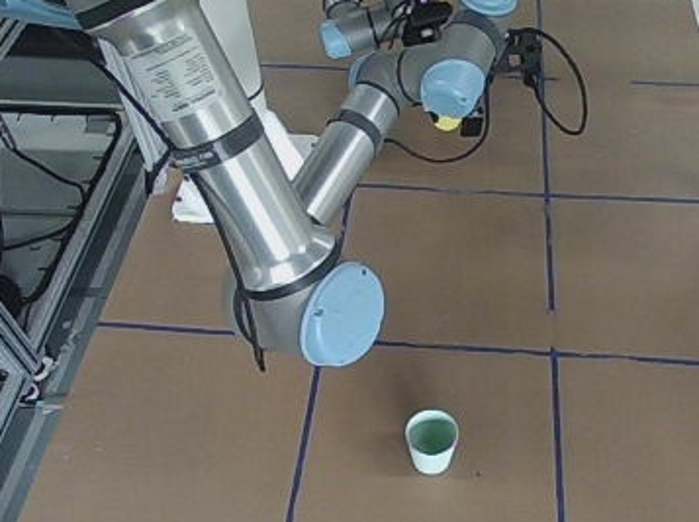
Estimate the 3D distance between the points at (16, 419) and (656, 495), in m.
1.83
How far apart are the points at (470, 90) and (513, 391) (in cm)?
48.3
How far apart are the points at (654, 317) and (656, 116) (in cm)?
59.3
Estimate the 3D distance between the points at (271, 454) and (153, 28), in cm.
66.5
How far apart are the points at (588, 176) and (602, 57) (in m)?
0.45
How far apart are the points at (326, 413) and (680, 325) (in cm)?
63.7
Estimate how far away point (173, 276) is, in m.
1.34
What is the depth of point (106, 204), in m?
2.54
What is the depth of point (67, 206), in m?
2.47
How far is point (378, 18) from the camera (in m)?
1.45
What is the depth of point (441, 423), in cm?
108.7
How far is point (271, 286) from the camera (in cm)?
75.7
